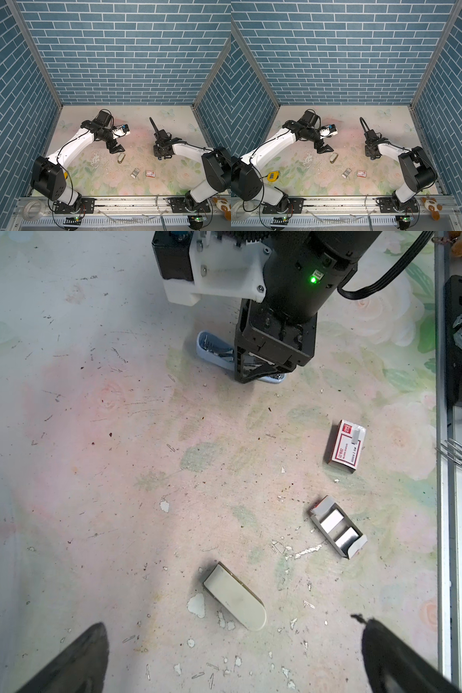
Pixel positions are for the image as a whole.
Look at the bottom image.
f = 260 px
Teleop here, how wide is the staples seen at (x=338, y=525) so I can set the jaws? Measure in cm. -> It measures about 3.3 cm.
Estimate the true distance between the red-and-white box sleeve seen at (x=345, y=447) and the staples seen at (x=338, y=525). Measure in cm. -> About 8.4 cm apart.
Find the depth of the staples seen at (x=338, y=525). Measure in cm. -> The depth is 28.4 cm.
